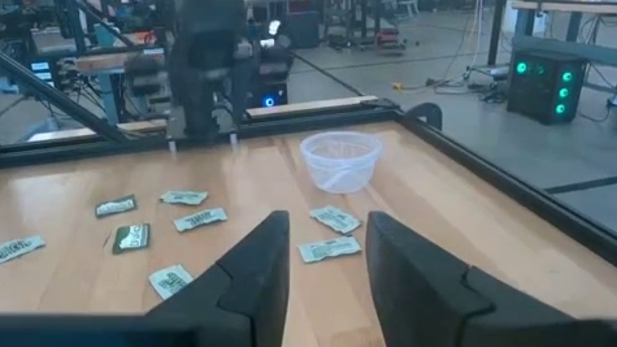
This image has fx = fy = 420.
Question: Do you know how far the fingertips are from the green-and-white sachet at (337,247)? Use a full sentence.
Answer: The green-and-white sachet at (337,247) lies roughly 33.9 centimeters from the fingertips.

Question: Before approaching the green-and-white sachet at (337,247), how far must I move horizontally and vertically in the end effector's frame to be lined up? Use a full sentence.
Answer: In the gripper frame, pointing the fingers straight at the green-and-white sachet at (337,247) calls for a shift of 3.9 centimeters right and 17.5 centimeters down.

